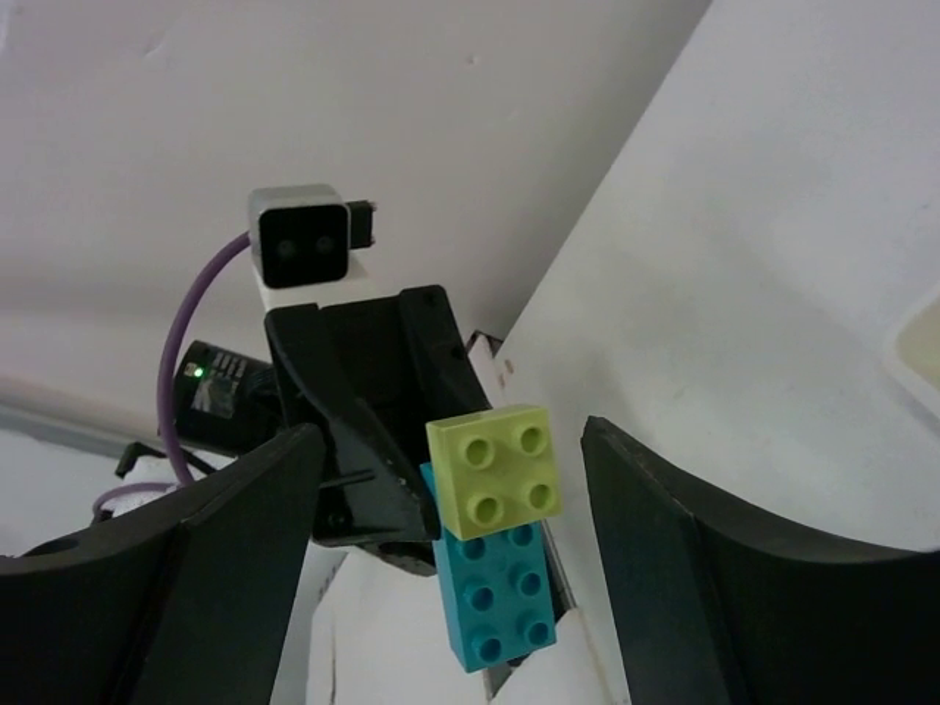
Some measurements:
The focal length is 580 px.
Prompt: Judging by the image, which way, down or up, should the cyan-blue lego at [501, 595] go to reach the yellow-green lego at [495, 470]?
Response: Up.

Prompt: Which way along the left-right axis of the frame is the hand from the cyan-blue lego at [501, 595]?
Response: Left.

Prompt: How should the gripper move laterally to back off from the yellow-green lego at [495, 470]: to the right or to the left?
Response: Left.

